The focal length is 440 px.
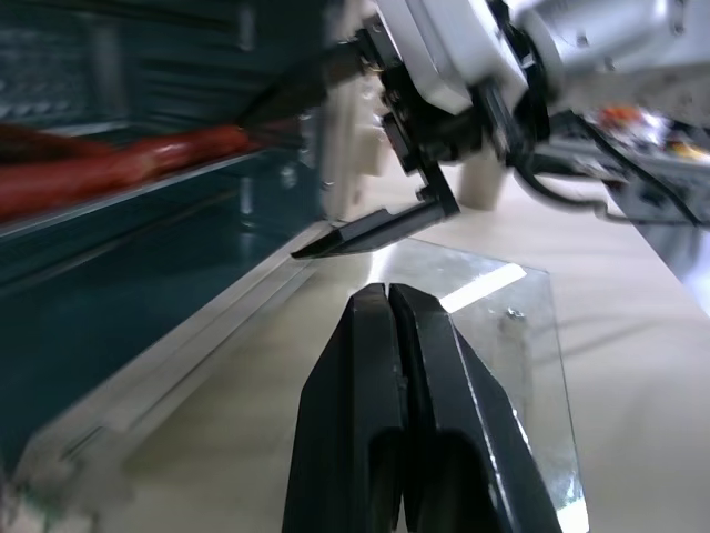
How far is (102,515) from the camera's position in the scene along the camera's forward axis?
0.434 feet

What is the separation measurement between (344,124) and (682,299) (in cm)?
30.6

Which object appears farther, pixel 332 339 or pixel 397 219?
pixel 397 219

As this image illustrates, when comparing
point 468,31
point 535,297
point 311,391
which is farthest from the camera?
point 535,297

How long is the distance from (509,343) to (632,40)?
166 mm

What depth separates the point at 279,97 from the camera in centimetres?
21.2

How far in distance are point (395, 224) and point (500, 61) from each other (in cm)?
8.2

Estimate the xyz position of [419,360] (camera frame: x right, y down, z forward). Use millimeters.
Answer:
(10, 14, 67)

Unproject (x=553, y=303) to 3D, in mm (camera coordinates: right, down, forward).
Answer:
(143, 26, 315)

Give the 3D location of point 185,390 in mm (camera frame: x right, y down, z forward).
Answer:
(-62, 45, 159)

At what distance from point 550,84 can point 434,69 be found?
0.065m

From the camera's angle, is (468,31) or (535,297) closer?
(468,31)

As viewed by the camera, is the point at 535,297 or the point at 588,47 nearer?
the point at 588,47

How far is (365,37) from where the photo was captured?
18.8cm

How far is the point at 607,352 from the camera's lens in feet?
0.888

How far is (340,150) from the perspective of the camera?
0.319 m

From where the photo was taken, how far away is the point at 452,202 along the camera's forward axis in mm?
208

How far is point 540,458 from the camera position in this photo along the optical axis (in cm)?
19.1

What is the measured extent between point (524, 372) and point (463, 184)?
0.305 metres

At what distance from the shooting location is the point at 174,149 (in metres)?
0.196

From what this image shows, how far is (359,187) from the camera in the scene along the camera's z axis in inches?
14.32

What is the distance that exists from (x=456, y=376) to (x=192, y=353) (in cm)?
13.6

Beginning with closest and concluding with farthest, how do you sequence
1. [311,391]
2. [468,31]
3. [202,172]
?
1. [311,391]
2. [468,31]
3. [202,172]
